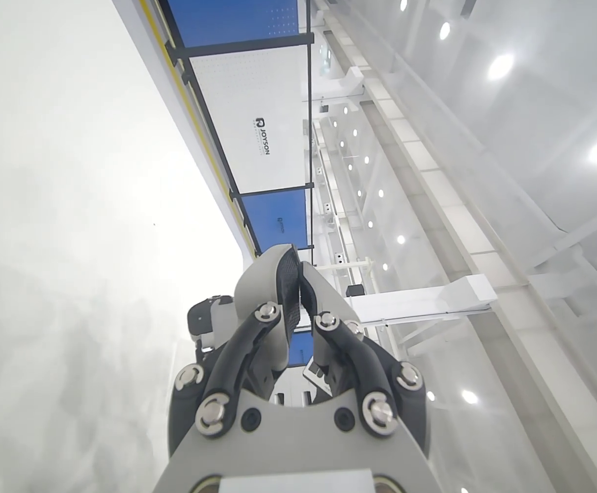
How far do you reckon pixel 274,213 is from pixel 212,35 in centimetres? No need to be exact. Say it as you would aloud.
One hundred eighty-nine centimetres.
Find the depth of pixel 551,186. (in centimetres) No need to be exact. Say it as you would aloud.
Three hundred thirty-four centimetres.
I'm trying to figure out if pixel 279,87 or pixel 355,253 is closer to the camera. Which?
Pixel 279,87.
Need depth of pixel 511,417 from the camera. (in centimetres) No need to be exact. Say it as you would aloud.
Three hundred one centimetres.
